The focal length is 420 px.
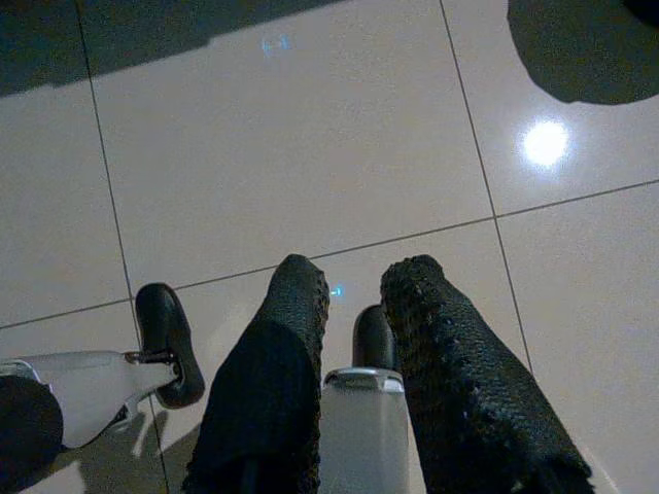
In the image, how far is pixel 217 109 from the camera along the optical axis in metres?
0.65

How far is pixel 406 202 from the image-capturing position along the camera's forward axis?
24.39 inches

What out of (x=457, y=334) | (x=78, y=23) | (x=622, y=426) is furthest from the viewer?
(x=78, y=23)

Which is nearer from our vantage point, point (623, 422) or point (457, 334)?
point (457, 334)

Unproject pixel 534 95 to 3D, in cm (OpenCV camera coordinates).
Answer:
(30.8, -21.8, 61.4)

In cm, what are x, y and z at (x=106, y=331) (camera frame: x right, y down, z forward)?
(-35.9, 14.8, 64.8)

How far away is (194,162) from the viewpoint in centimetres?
65.2

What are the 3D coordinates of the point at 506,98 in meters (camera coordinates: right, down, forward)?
(0.266, -0.214, 0.617)

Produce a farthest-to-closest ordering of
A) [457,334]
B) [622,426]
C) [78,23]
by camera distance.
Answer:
[78,23], [622,426], [457,334]

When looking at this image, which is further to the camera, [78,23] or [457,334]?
[78,23]

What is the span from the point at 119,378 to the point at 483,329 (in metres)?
0.42

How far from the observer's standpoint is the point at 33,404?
298 mm

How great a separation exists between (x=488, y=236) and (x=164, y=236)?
1.646 ft

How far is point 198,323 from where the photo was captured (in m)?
0.63

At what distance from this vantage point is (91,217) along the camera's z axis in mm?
662

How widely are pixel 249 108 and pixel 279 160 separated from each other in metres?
0.10

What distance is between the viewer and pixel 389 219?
2.034ft

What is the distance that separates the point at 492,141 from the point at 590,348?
0.33 meters

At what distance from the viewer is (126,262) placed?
2.142 ft

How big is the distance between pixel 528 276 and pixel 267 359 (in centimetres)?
61.2

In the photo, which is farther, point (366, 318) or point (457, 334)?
point (366, 318)

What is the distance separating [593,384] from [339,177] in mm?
472

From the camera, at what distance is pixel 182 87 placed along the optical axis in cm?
65.6
